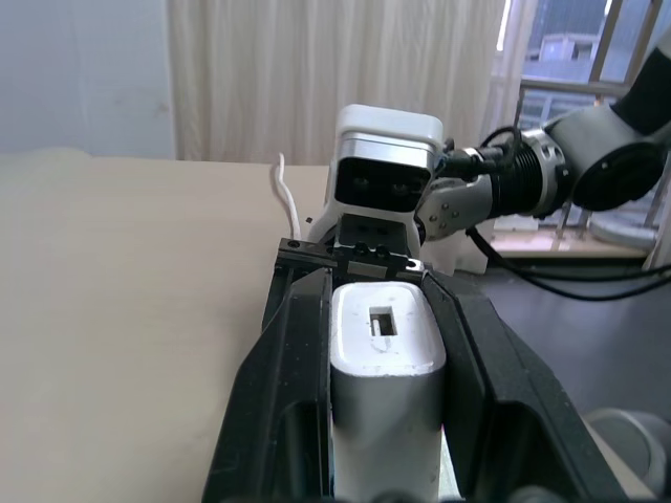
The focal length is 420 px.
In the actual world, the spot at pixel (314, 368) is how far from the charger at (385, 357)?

1.7 centimetres

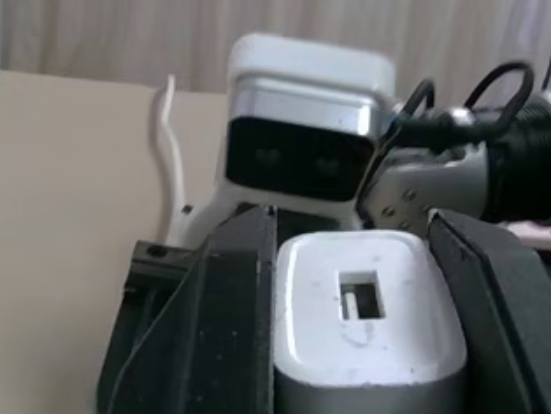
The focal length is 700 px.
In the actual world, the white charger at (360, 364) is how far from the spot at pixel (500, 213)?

26.2 centimetres

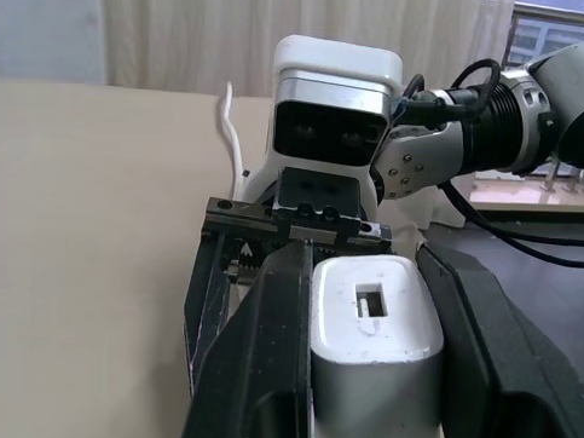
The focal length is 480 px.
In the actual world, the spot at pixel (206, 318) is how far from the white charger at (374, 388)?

11.0 centimetres

